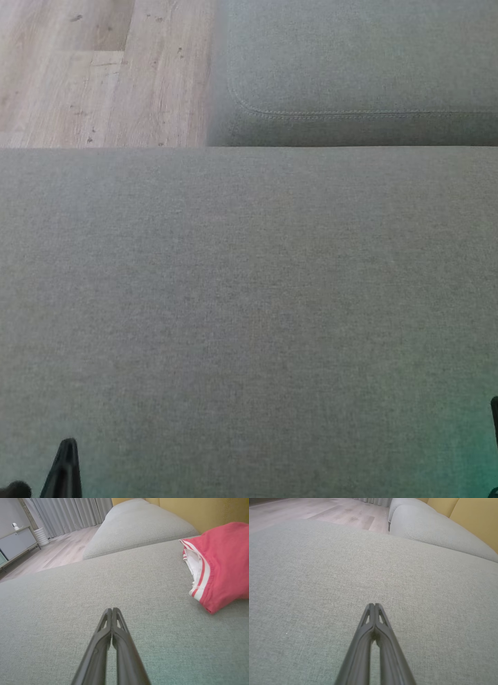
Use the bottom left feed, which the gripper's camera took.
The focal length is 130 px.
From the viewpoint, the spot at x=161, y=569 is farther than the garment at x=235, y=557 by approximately 9 cm.
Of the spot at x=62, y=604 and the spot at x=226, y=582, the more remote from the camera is the spot at x=62, y=604.
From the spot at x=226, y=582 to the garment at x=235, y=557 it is 4 cm.
